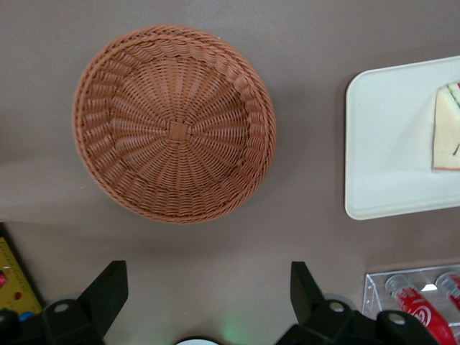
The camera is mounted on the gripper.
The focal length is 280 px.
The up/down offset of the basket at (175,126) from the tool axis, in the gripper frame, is 3.3 in up.
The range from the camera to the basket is 17.3 in.
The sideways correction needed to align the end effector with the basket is 3.0 in to the left.
